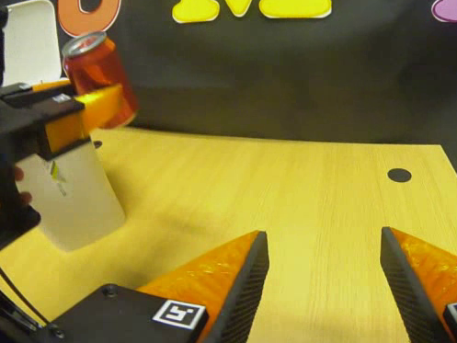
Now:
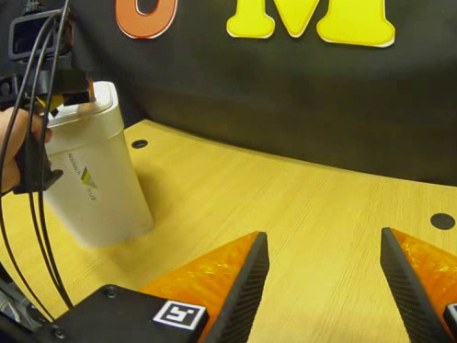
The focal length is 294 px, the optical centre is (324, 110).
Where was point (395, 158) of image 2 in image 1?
[344, 123]
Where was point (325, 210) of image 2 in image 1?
[287, 177]
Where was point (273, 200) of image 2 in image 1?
[234, 179]
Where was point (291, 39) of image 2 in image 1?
[236, 18]
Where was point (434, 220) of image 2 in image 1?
[390, 174]
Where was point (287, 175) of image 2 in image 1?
[244, 152]
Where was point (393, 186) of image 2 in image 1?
[345, 150]
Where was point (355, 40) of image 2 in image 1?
[296, 14]
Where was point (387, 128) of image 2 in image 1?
[332, 94]
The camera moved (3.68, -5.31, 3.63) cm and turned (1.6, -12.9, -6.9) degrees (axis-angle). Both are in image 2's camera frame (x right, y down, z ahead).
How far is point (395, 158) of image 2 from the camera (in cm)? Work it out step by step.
Match in image 1: (344, 123)
Lens distortion: too large to triangulate
Depth by eye ≈ 63.4 cm
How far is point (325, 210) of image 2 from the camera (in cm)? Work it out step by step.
Match in image 1: (287, 177)
Lens distortion: too large to triangulate
Depth by eye ≈ 56.8 cm
